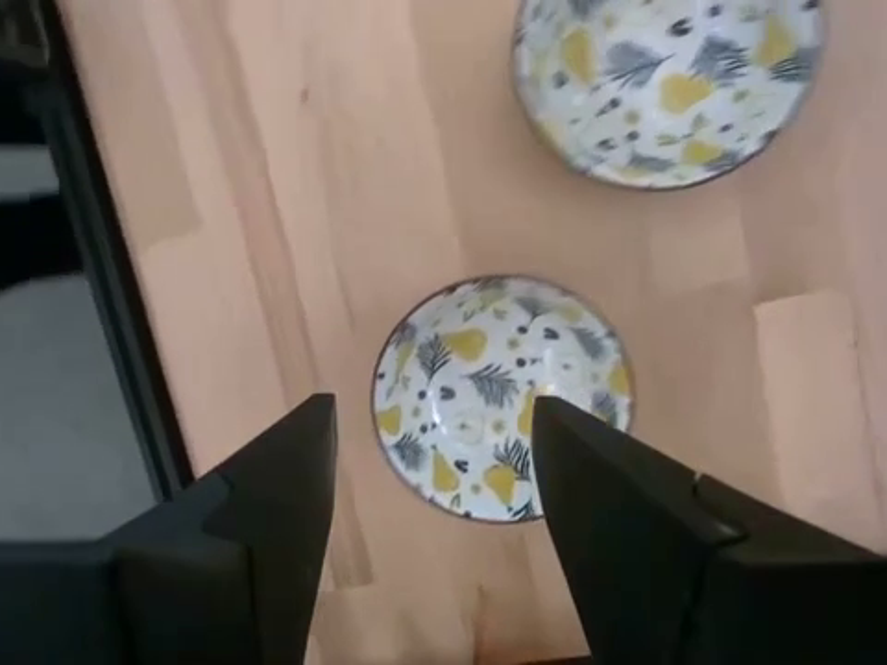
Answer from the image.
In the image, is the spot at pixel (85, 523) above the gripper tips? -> No
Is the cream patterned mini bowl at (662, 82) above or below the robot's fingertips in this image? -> Above
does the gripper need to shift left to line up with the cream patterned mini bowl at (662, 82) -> No
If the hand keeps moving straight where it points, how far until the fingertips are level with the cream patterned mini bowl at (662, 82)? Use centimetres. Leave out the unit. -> 22.1
